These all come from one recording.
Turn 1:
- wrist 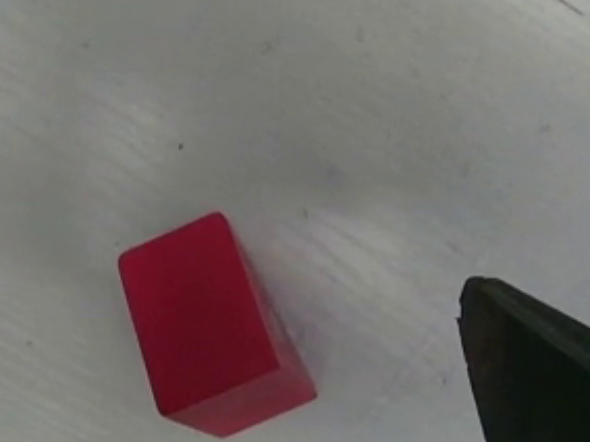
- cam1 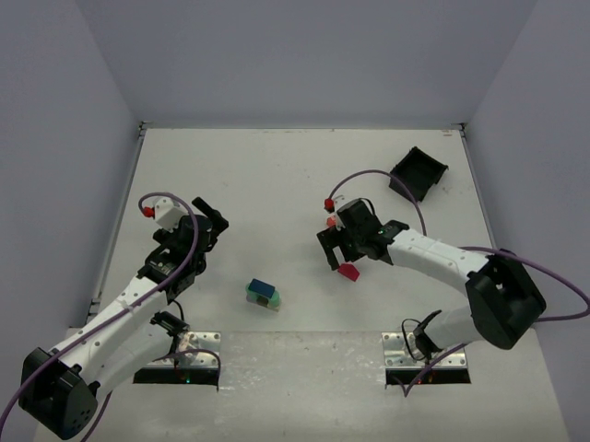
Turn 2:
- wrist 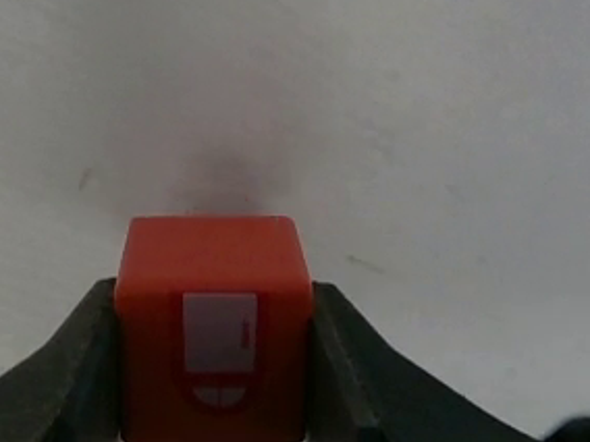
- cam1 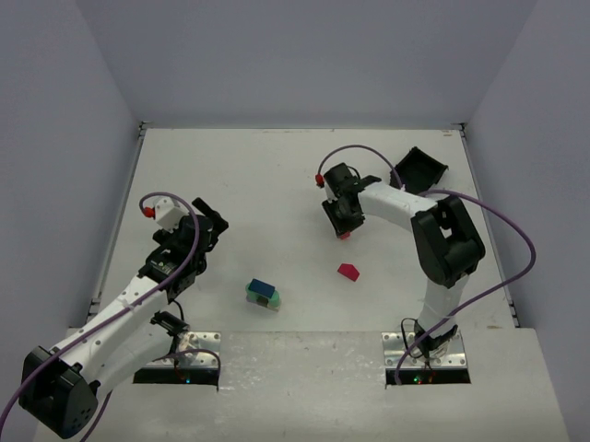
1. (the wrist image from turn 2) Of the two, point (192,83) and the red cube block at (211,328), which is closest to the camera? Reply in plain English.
Comparing how far point (192,83) and the red cube block at (211,328) are from the camera, the nearer is the red cube block at (211,328).
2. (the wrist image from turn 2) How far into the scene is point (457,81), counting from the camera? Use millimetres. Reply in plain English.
As far as I can tell, point (457,81) is 156 mm from the camera.
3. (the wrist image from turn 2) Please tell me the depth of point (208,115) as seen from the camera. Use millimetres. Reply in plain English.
Along the camera's viewing axis, point (208,115) is 154 mm out.
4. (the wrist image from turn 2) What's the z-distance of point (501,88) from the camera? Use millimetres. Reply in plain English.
Point (501,88) sits 157 mm from the camera.
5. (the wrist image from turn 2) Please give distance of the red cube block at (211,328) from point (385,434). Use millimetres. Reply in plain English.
The real-world distance between the red cube block at (211,328) and point (385,434) is approximately 48 mm.
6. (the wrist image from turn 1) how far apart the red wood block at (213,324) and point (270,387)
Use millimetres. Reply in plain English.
Between the red wood block at (213,324) and point (270,387), the distance is 20 mm.
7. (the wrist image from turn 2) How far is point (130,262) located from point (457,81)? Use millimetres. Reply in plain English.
The real-world distance between point (130,262) and point (457,81) is approximately 71 mm.
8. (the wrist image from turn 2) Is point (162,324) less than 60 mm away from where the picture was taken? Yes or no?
no
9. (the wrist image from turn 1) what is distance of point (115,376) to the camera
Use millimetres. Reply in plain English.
The depth of point (115,376) is 210 mm.
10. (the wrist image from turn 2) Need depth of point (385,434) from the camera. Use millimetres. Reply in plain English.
The estimated depth of point (385,434) from the camera is 79 mm.
